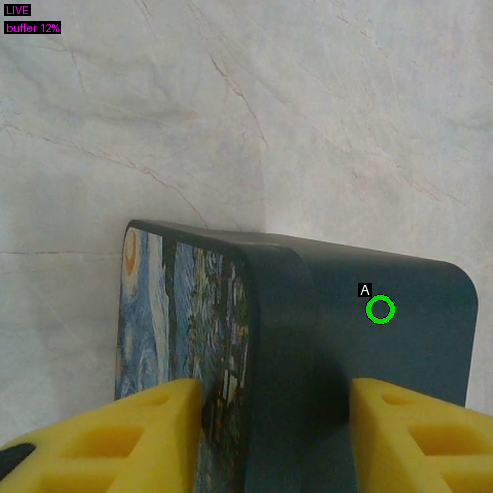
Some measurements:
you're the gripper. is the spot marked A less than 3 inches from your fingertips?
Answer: yes
